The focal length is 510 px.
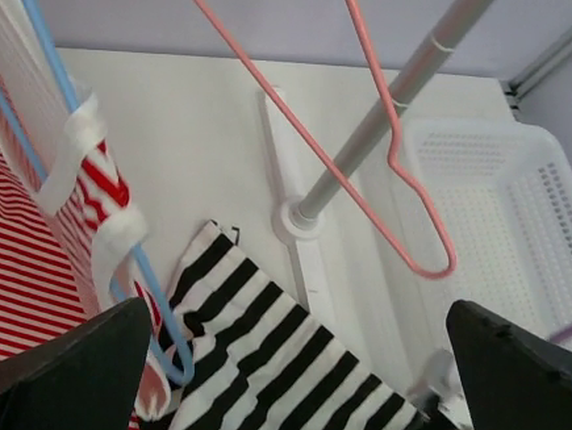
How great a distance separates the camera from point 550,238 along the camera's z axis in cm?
69.6

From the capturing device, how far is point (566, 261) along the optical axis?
674mm

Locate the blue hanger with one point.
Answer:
(46,42)

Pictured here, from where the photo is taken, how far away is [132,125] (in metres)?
0.609

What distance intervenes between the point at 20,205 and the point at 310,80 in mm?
424

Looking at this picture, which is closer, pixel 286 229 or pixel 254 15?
pixel 286 229

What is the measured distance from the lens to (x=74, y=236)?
8.70 inches

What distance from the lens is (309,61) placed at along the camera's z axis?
29.71 inches

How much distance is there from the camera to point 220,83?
681 mm

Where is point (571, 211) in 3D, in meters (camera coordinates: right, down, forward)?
(0.387, -0.006, 0.676)

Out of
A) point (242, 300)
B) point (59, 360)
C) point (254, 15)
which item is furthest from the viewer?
point (254, 15)

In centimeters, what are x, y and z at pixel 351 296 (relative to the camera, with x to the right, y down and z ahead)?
(7.9, 9.8, 60.9)

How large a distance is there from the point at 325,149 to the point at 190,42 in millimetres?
220

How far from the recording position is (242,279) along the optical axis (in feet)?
1.860

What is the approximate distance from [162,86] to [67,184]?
487 millimetres

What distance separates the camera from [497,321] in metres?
0.118

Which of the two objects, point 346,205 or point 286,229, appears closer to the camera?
point 286,229

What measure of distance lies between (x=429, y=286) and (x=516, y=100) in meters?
0.491
